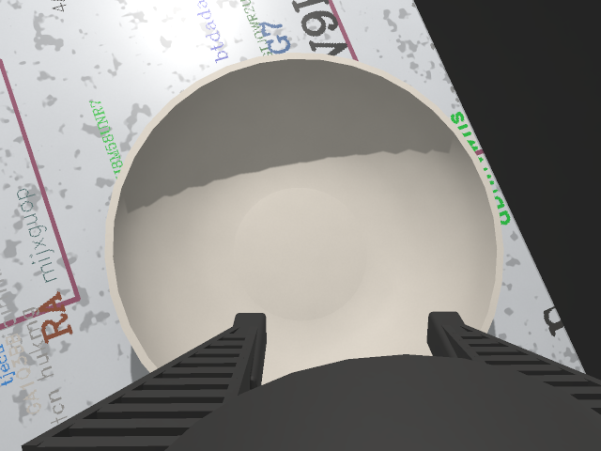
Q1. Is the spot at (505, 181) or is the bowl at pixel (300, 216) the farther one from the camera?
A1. the spot at (505, 181)

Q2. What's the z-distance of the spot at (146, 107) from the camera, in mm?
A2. 266 mm

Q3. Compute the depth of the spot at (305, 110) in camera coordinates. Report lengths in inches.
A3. 10.0 in

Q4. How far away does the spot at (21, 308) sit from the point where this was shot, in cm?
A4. 24.0 cm

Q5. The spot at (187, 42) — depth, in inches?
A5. 10.8 in

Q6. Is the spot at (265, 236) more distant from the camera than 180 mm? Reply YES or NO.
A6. YES

